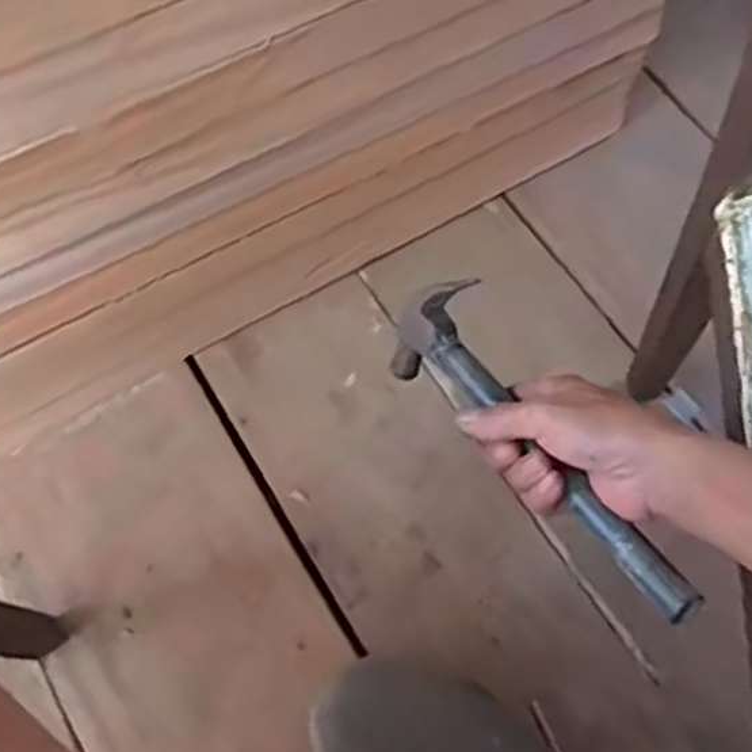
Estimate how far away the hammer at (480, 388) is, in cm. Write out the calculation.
Opposite edges: (435, 283), (674, 624)
Real size across the line of sight ≈ 25.3 cm
Size in the image = sqrt((674 - 435)^2 + (624 - 283)^2) = 416 px
Focal length ≈ 870 px
Distance from the camera = focal length * real size / size in the image = 870 * 25.3 / 416 = 52.9 cm
